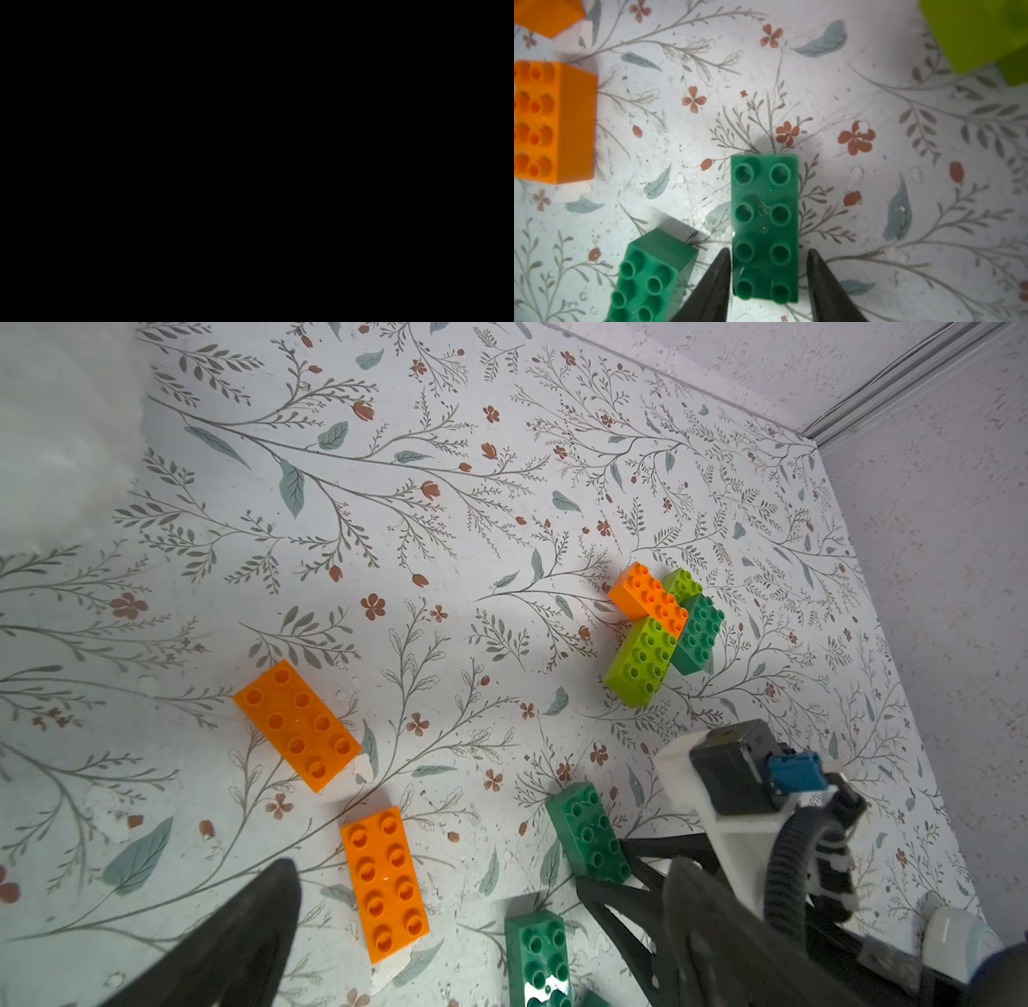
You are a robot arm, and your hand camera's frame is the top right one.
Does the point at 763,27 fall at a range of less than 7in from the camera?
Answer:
Yes.
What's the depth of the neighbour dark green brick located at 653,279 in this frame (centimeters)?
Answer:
9.1cm.
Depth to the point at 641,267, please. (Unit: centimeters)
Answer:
9.3cm.
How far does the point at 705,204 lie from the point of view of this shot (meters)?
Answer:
0.108m.
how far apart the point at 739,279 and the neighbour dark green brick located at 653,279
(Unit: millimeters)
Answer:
46mm.
